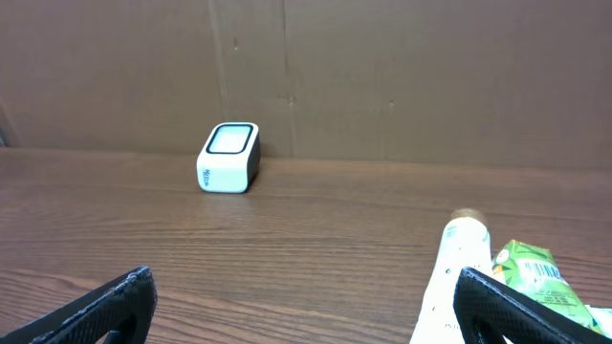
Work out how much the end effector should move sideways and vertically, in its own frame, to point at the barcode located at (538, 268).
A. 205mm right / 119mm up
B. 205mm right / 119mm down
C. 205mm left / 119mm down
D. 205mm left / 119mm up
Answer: B.
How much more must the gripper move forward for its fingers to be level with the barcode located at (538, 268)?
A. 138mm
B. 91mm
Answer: A.
